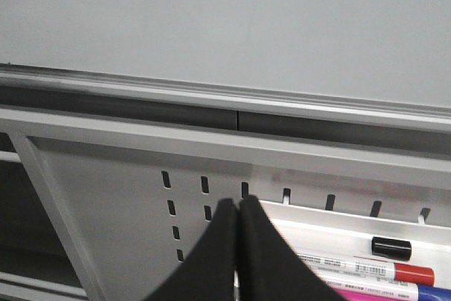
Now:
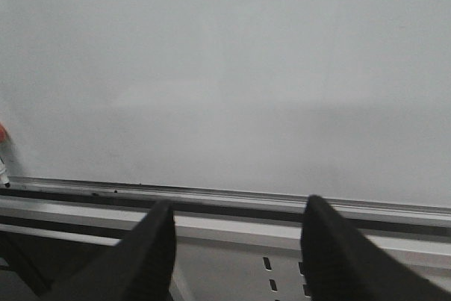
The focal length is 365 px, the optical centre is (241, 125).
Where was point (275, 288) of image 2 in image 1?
[174, 212]
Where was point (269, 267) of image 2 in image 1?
[168, 185]
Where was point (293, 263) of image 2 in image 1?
[195, 178]
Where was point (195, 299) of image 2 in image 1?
[80, 228]
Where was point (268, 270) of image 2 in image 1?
[167, 189]
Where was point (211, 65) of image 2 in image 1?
out of view
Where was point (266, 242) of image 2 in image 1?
[166, 148]
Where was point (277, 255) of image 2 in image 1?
[177, 167]
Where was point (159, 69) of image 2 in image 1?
out of view
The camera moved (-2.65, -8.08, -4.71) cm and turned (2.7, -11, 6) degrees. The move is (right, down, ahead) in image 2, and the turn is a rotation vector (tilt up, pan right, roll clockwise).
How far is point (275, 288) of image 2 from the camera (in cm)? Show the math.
In image 1: (174, 212)
Lens distortion: small
Without the rotation = (174, 212) rotated by (-2.7, 11, -6) degrees = (255, 232)
Parallax in y = 232 - 288 = -56 px
Pixels from centre = 232 - 125 = 107 px
Depth = (focal length · move down - pixels from centre · move ahead) / parallax = (365 · (-8.08) - 107 · (-4.71)) / (-56) = (-2949.2 - (-503.97)) / (-56) = -2445.23 / (-56) = 43.7 cm
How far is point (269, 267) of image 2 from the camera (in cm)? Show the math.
In image 1: (168, 185)
Lens distortion: small
Without the rotation = (168, 185) rotated by (-2.7, 11, -6) degrees = (246, 205)
Parallax in y = 205 - 267 = -62 px
Pixels from centre = 205 - 125 = 80 px
Depth = (focal length · move down - pixels from centre · move ahead) / parallax = (365 · (-8.08) - 80 · (-4.71)) / (-62) = (-2949.2 - (-376.8)) / (-62) = -2572.4 / (-62) = 41.5 cm
